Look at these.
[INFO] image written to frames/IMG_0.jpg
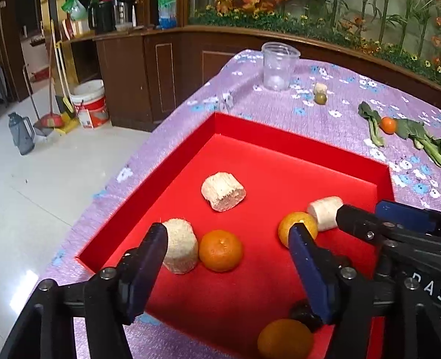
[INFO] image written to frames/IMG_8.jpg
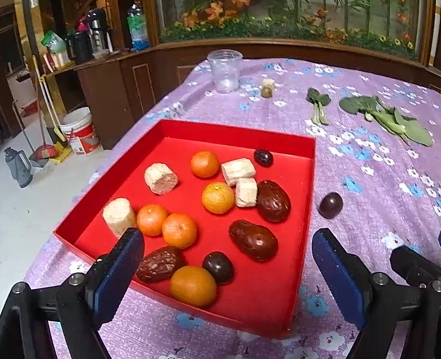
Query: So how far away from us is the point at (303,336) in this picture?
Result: Approx. 5.5 in
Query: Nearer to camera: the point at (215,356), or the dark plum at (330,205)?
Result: The point at (215,356)
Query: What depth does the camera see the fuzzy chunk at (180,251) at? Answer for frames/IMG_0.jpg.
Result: Approx. 6.1 in
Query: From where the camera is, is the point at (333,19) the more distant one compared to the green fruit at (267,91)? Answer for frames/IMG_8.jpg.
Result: Yes
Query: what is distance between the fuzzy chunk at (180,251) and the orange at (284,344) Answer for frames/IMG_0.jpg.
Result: Approx. 3.7 in
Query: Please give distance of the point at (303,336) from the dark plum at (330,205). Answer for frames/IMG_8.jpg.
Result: Approx. 5.2 in
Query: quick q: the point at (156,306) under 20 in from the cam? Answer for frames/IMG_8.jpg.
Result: Yes
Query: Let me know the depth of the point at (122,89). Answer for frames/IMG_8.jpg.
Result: Approx. 52.4 in
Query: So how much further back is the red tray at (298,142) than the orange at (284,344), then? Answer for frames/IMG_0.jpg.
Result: Approx. 6.0 in
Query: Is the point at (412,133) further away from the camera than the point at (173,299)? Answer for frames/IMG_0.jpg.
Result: Yes
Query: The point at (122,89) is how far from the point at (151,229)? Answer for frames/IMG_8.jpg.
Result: Approx. 55.5 in
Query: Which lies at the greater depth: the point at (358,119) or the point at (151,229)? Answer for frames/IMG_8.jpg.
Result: The point at (358,119)
